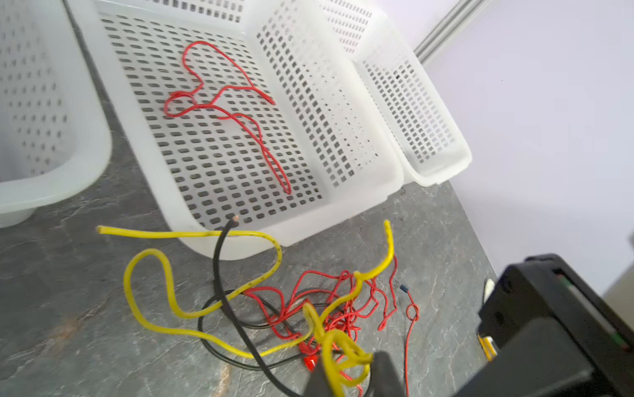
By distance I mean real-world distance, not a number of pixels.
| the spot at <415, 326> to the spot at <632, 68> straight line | 59 centimeters |
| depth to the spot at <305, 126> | 41 centimeters |
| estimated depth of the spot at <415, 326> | 38 centimeters |
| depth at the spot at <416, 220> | 50 centimeters |
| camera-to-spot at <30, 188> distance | 14 centimeters |
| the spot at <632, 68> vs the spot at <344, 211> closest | The spot at <344, 211> |
